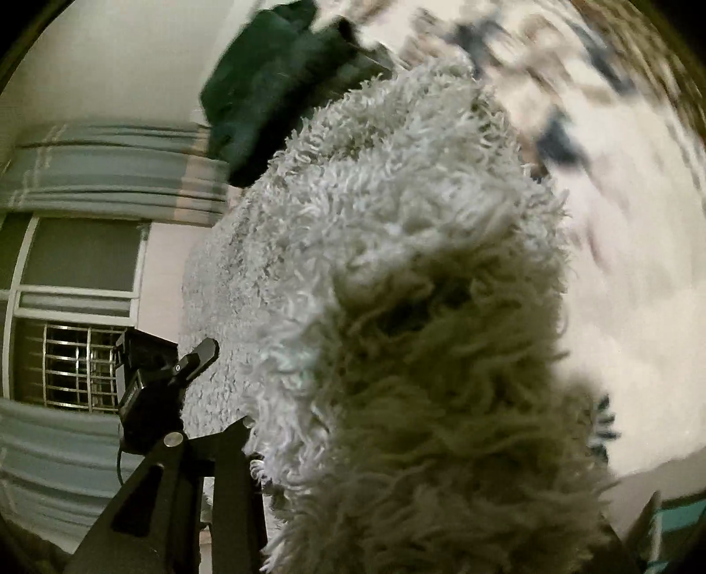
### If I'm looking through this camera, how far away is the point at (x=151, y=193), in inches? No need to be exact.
Around 52 in.

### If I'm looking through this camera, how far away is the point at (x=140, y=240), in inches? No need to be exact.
Around 59 in.

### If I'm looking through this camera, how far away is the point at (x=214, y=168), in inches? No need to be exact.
Around 65 in.

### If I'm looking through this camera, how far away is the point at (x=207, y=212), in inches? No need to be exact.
Around 63 in.

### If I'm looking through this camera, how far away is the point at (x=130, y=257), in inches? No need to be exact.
Around 57 in.

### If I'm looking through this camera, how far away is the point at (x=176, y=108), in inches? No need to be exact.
Around 54 in.

